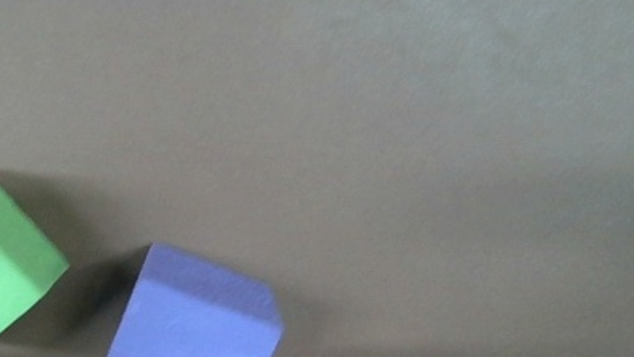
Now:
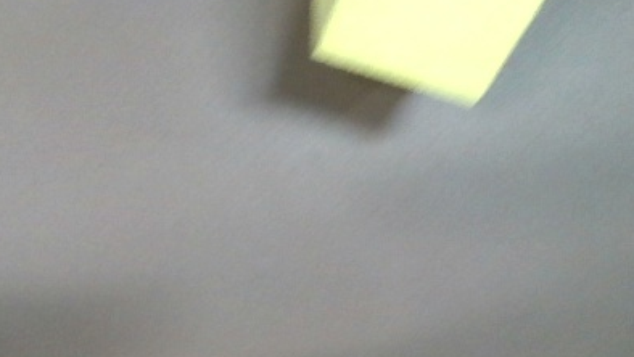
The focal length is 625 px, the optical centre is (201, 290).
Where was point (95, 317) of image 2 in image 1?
[167, 31]
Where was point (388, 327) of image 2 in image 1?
[450, 105]
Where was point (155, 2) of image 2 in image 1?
out of view
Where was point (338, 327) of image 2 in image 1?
[401, 94]
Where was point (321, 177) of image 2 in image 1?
out of view
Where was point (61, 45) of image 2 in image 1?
out of view
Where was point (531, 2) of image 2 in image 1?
out of view
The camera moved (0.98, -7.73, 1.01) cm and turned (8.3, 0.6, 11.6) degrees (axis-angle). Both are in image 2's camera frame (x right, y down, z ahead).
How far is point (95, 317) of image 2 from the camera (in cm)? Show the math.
In image 1: (167, 31)
Lens distortion: small
Without the rotation = (167, 31) rotated by (-8.3, -0.6, -11.6) degrees = (122, 143)
Disparity in y = 143 - 317 = -174 px
Pixels from centre = 143 - 290 = -147 px
Depth = (focal length * move down - pixels from centre * move ahead) / disparity = (625 * (-7.73) - (-147) * 1.01) / (-174) = (-4831.25 - (-148.47)) / (-174) = -4682.78 / (-174) = 26.9 cm
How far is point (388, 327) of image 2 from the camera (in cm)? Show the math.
In image 1: (450, 105)
Lens distortion: small
Without the rotation = (450, 105) rotated by (-8.3, -0.6, -11.6) degrees = (402, 157)
Disparity in y = 157 - 327 = -170 px
Pixels from centre = 157 - 290 = -133 px
Depth = (focal length * move down - pixels from centre * move ahead) / disparity = (625 * (-7.73) - (-133) * 1.01) / (-170) = (-4831.25 - (-134.33)) / (-170) = -4696.92 / (-170) = 27.6 cm
